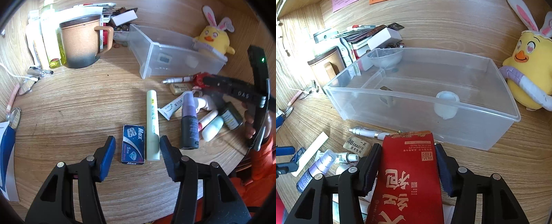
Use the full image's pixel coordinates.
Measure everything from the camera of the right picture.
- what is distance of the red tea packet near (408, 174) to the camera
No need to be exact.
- 0.09 meters.
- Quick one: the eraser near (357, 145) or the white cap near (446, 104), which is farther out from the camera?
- The eraser.
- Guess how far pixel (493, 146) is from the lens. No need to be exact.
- 0.14 meters.
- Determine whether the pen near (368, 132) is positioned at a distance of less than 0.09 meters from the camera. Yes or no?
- No.
